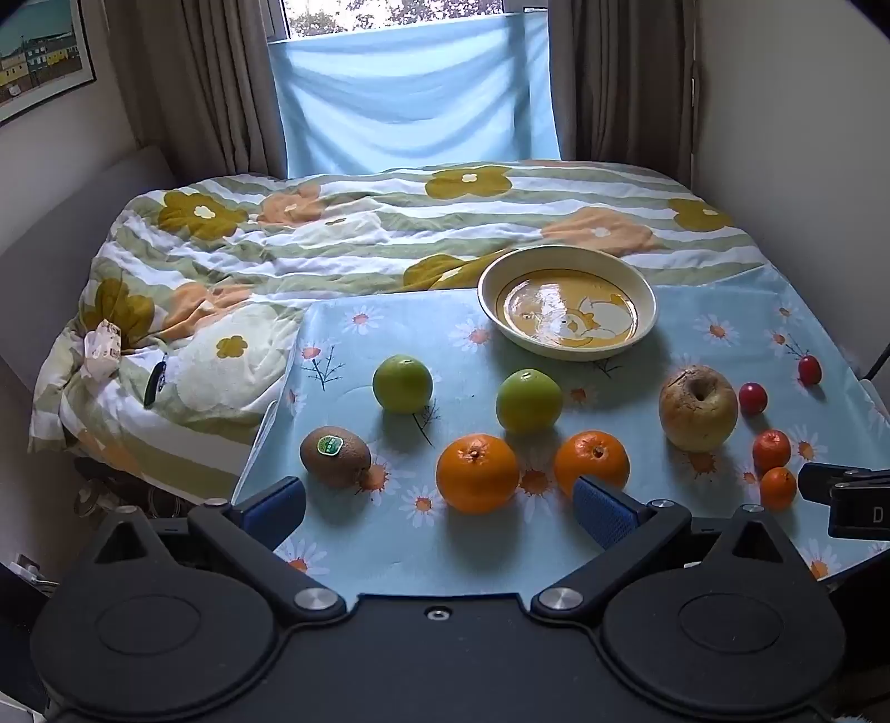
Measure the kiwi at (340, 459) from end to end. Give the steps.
Real size: about 5.8 cm
Opposite edges: (307, 434), (362, 476)
Apparent size = sqrt((362 - 307)^2 + (476 - 434)^2) = 69 px
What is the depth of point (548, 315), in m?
0.446
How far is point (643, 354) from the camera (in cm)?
39.9
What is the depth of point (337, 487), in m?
0.327
